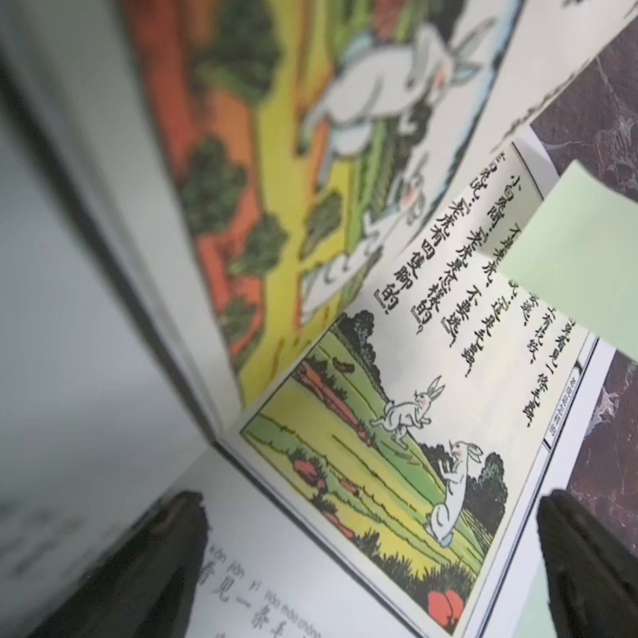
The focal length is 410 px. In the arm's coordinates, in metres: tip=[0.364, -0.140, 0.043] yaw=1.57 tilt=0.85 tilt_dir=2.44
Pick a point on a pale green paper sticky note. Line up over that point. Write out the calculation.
Pale green paper sticky note: pixel (599, 256)
Where the gripper would land: (312, 473)
Error right in the picture ≈ 0.104 m
Error up in the picture ≈ 0.065 m
Picture right, in the arm's axes = (cos(yaw), sin(yaw)) = (cos(1.57), sin(1.57)) = (0.001, 1.000)
Picture up, in the arm's axes = (-sin(yaw), cos(yaw)) = (-1.000, 0.001)
Move = error right × picture right + error up × picture up = 0.104 × (0.001, 1.000) + 0.065 × (-1.000, 0.001) = (-0.065, 0.104) m
Target = tip + move = (0.364, -0.140) + (-0.065, 0.104) = (0.299, -0.036) m
Distance to move = √((-0.065)² + 0.104²) = 0.123 m
Lined up before moving (within 0.02 m)? 0.123 ≥ 0.02, so no
